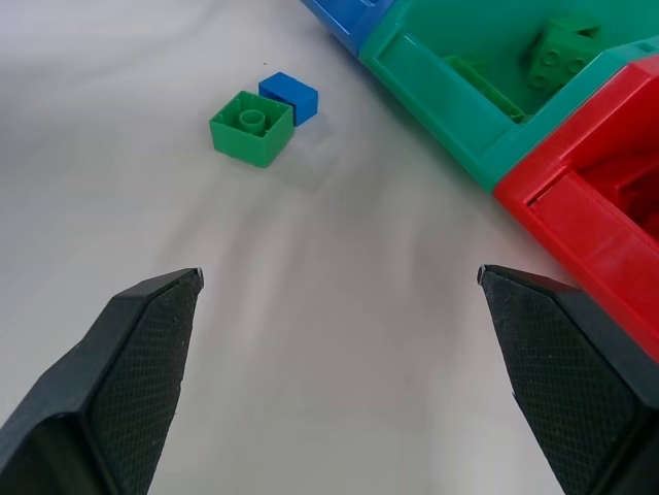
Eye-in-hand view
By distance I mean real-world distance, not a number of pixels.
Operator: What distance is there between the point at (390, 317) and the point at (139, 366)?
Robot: approx 4.6 inches
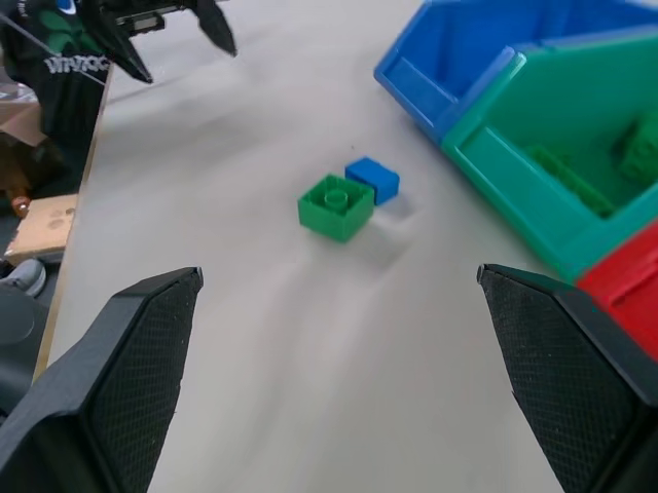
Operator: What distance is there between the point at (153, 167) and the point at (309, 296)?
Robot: approx 6.4 inches
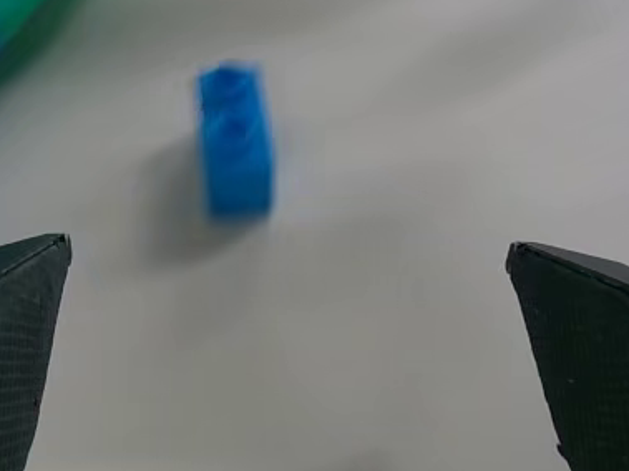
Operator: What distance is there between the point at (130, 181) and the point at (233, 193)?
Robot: approx 1.3 inches
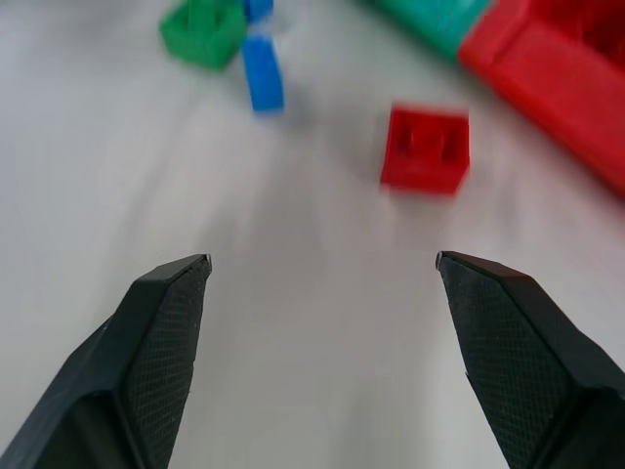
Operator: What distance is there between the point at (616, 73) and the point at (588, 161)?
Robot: approx 1.3 inches
